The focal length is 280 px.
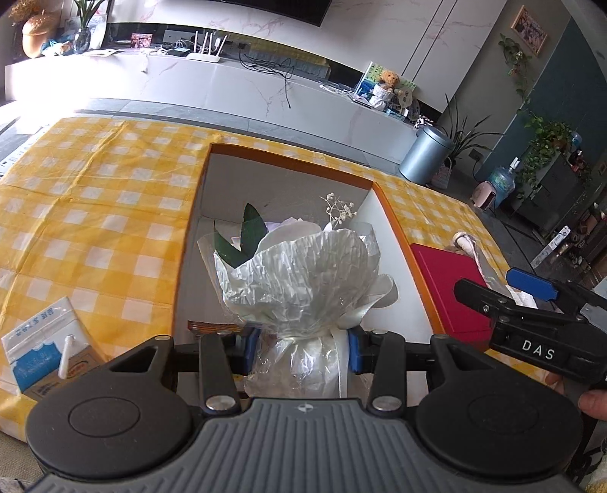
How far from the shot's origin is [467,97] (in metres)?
1.749

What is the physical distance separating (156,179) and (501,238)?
235.8 cm

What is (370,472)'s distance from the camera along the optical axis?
0.043 meters

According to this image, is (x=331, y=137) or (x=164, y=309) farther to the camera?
(x=331, y=137)

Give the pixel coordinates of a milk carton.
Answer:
(45, 341)

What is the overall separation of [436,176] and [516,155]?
1322mm

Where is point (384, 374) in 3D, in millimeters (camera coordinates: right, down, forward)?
(22, 34, 73)

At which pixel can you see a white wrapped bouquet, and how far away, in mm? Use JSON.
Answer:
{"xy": [300, 277], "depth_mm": 111}

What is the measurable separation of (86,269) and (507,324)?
1.206 ft

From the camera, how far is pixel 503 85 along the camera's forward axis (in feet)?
5.360

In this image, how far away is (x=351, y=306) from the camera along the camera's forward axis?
4.69 inches

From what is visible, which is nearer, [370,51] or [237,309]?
[237,309]

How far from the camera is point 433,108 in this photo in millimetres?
1824

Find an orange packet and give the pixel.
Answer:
(212, 326)

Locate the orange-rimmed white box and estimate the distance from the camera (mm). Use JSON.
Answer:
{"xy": [291, 162], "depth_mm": 308}

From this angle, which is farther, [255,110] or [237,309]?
[255,110]

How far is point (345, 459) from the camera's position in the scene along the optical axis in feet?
0.150

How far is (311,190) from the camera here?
1.117 feet

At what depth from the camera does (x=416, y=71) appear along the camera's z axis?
160.3cm

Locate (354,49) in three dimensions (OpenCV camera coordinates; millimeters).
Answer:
(327, -1324, 1482)

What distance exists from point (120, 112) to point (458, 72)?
7.522 ft

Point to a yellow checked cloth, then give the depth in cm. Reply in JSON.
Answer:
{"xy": [94, 212], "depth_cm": 29.0}
